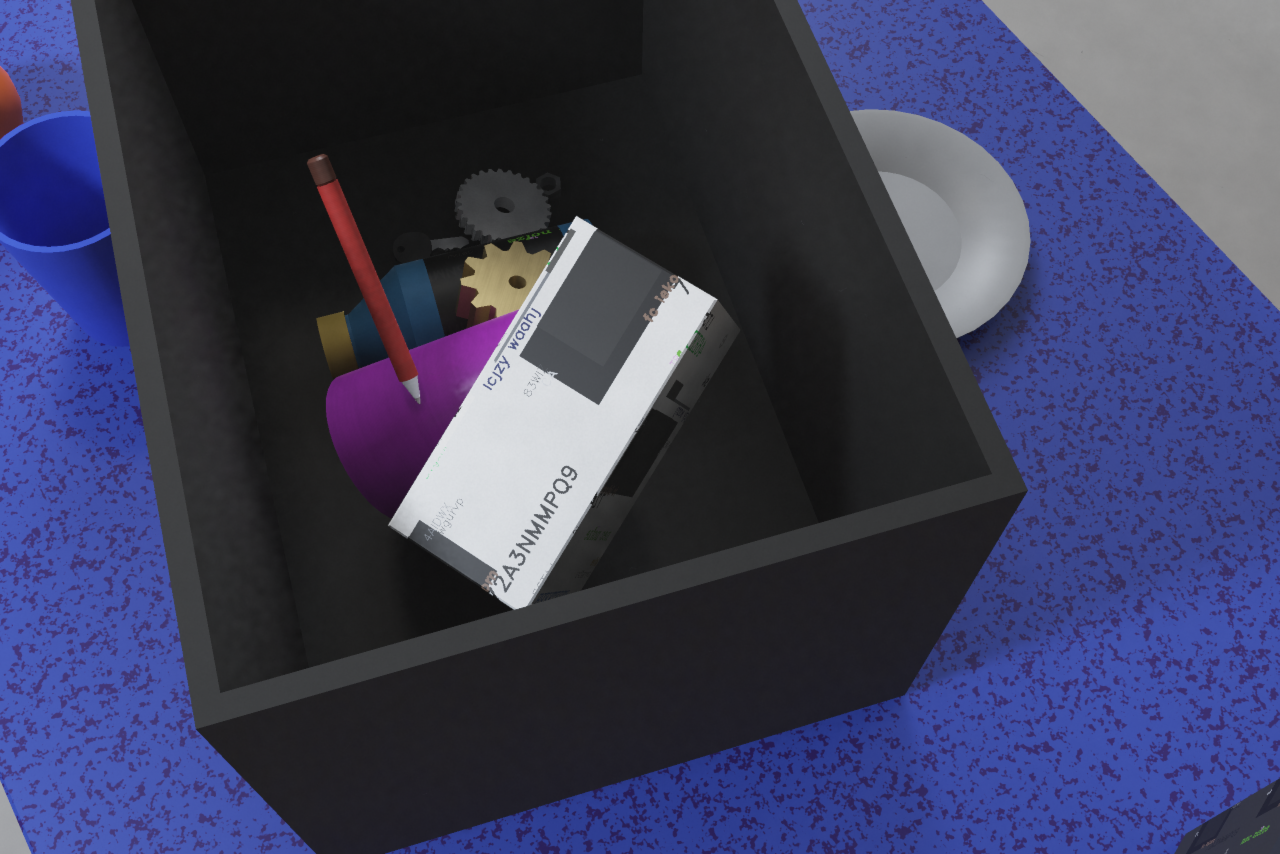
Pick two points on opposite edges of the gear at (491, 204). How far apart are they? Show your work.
Real span ≈ 4.9 cm
Edges: (456, 213), (543, 192)
Apparent span = √((543 − 456)² + (213 − 192)²) = 89 px
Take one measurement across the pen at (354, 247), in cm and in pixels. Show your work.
Real span ≈ 10.6 cm
Edges: (316, 157), (419, 403)
Apparent span = √((419 − 316)² + (403 − 157)²) = 267 px
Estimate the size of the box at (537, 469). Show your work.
Real span ≈ 12.8 cm
Edges: (471, 580), (661, 267)
Apparent span = √((661 − 471)² + (580 − 267)²) = 366 px
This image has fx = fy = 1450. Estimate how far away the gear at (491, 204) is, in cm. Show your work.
Distance from the camera = focal length × real span ÷ apparent span = 1450 × 4.9 ÷ 89 = 79.8 cm
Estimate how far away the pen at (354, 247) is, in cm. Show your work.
Distance from the camera = focal length × real span ÷ apparent span = 1450 × 10.6 ÷ 267 = 57.6 cm
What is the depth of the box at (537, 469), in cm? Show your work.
Distance from the camera = focal length × real span ÷ apparent span = 1450 × 12.8 ÷ 366 = 50.7 cm
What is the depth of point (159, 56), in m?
0.688
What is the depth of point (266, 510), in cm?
64.7
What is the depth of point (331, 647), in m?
0.652
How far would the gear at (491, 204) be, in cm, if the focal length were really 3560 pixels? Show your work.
Distance from the camera = focal length × real span ÷ apparent span = 3560 × 4.9 ÷ 89 = 196.0 cm
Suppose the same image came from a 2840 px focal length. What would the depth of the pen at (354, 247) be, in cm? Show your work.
Distance from the camera = focal length × real span ÷ apparent span = 2840 × 10.6 ÷ 267 = 112.7 cm
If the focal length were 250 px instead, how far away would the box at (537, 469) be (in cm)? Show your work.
Distance from the camera = focal length × real span ÷ apparent span = 250 × 12.8 ÷ 366 = 8.7 cm
